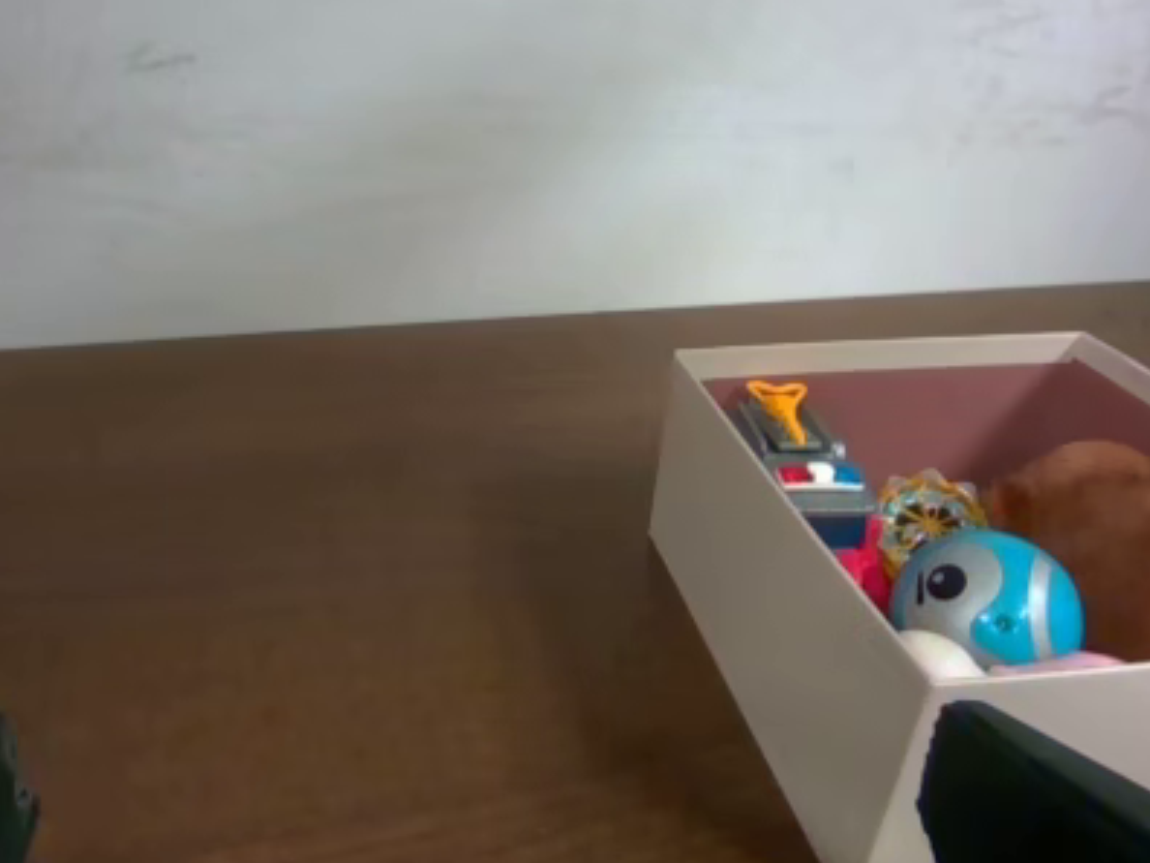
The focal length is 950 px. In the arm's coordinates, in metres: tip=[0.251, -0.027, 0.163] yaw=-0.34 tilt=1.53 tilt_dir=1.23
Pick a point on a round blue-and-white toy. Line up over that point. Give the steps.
Round blue-and-white toy: at (983, 591)
Going straight down, the gripper lands: below the picture
Error right in the picture ≈ 0.161 m
Error up in the picture ≈ 0.168 m
Picture right, in the arm's axes = (cos(yaw), sin(yaw)) = (cos(-0.34), sin(-0.34)) = (0.943, -0.333)
Picture up, in the arm's axes = (-sin(yaw), cos(yaw)) = (0.333, 0.943)
Move = error right × picture right + error up × picture up = 0.161 × (0.943, -0.333) + 0.168 × (0.333, 0.943) = (0.208, 0.105) m
New position = tip + move = (0.251, -0.027) + (0.208, 0.105) = (0.459, 0.078) m
Distance to move = √(0.208² + 0.105²) = 0.233 m
Lined up before moving (within 0.02 m)? 0.233 ≥ 0.02, so no
